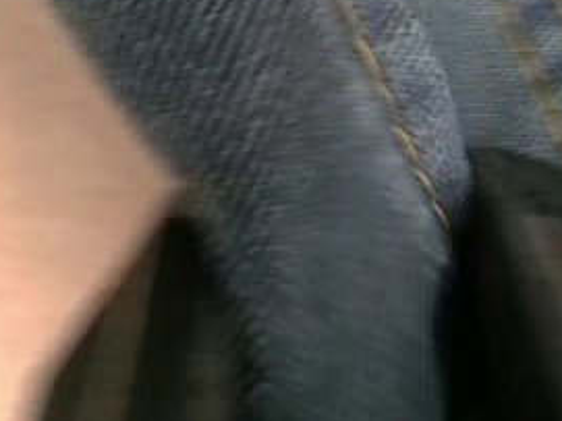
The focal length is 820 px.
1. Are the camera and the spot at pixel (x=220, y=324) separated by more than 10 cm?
No
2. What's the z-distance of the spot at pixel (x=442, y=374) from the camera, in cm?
7.6 cm
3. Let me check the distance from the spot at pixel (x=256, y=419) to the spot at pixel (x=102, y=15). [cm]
3.9 cm
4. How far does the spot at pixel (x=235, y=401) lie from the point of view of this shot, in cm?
6.6 cm
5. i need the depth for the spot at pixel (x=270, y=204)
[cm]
7.2 cm
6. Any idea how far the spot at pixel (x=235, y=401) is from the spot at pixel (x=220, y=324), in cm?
0.6 cm
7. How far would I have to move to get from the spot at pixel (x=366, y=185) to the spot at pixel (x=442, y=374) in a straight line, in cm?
1.9 cm
